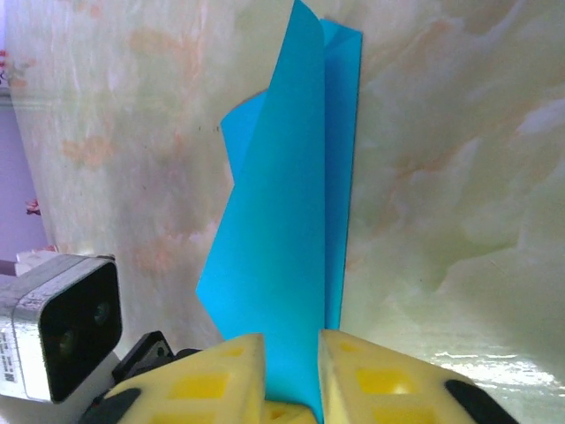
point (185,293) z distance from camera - 23cm
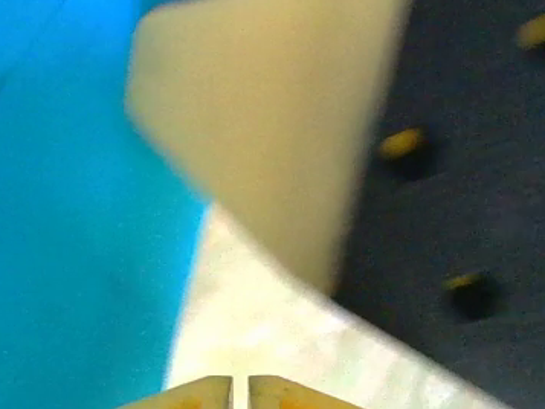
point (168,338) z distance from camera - 10cm
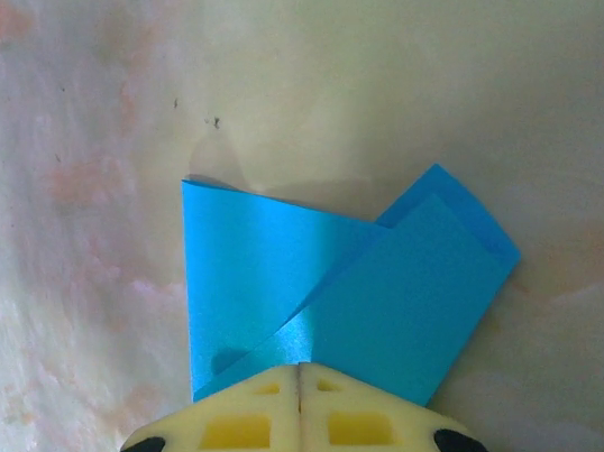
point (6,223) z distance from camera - 25cm
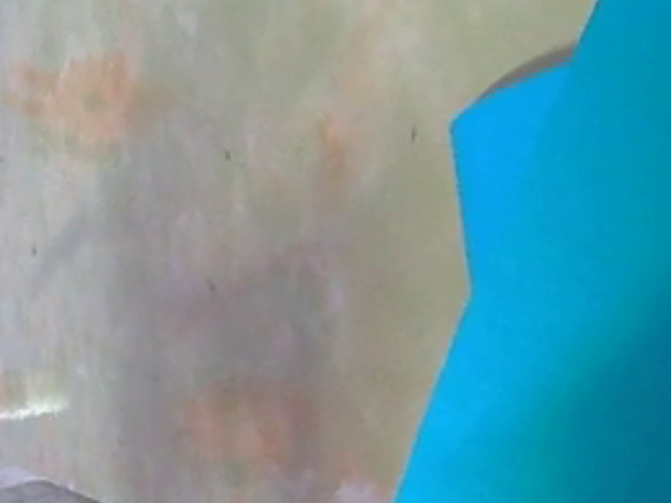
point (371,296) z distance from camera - 17cm
